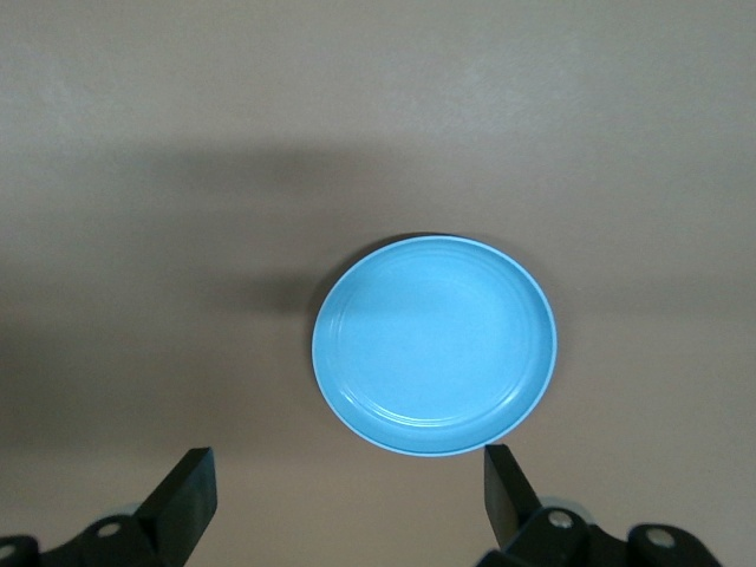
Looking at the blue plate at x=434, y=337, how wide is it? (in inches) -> ~7.6 inches.
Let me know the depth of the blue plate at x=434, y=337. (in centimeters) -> ~38.3 centimeters.
